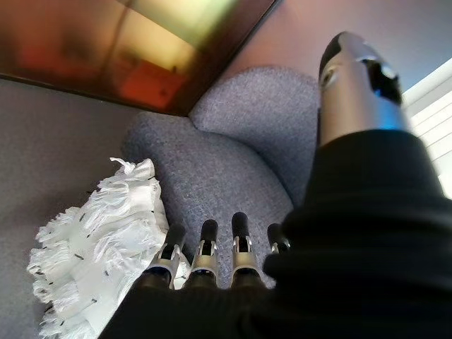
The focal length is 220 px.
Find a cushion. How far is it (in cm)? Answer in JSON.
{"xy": [106, 240], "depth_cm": 40.6}
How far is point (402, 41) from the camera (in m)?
0.835
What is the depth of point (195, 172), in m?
0.563
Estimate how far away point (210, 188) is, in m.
0.563
